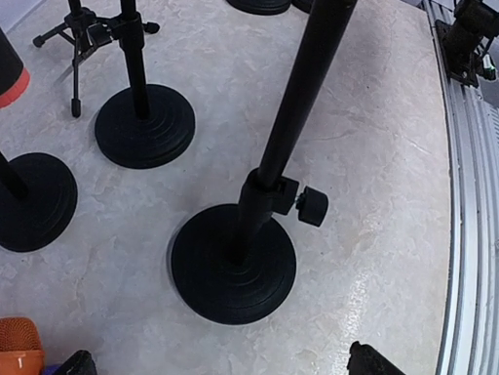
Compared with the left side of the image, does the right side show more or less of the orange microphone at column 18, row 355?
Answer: less
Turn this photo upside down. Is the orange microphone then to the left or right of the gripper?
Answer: right
